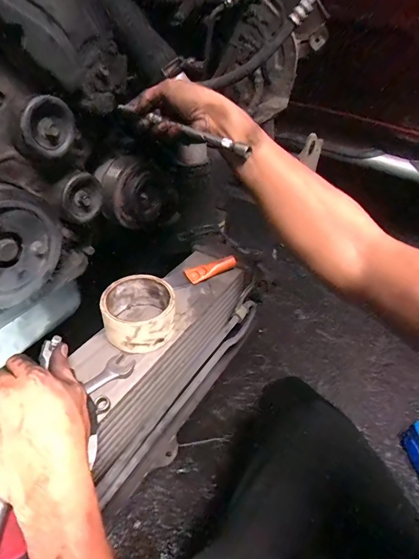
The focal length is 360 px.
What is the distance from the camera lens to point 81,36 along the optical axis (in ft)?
1.38

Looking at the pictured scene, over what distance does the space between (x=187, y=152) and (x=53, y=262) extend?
301mm

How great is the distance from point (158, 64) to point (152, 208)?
0.735 feet

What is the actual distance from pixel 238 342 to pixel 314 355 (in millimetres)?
694

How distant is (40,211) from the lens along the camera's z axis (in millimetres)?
459

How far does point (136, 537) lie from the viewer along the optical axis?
2.464ft

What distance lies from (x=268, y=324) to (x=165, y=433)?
769 mm

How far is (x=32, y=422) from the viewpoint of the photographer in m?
0.31

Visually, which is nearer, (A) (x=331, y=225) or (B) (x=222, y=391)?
(A) (x=331, y=225)

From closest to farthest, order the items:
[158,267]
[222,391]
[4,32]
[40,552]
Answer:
[40,552]
[4,32]
[158,267]
[222,391]

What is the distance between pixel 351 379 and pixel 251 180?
36.85 inches

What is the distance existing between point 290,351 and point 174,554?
66.7 centimetres

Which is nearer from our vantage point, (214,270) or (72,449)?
(72,449)

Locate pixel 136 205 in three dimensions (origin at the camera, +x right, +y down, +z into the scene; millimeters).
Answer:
(-123, -127, 605)

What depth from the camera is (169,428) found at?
527mm

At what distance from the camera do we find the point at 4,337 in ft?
1.75

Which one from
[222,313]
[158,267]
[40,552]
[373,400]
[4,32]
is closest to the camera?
[40,552]

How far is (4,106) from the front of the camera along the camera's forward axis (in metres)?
0.41

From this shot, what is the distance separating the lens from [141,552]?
73.4 centimetres

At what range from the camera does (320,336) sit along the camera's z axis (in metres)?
1.22

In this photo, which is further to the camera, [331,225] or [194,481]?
[194,481]

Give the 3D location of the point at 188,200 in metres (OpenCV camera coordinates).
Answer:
(-0.040, -0.149, 0.669)

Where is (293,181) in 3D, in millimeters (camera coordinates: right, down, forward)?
(102, -118, 430)
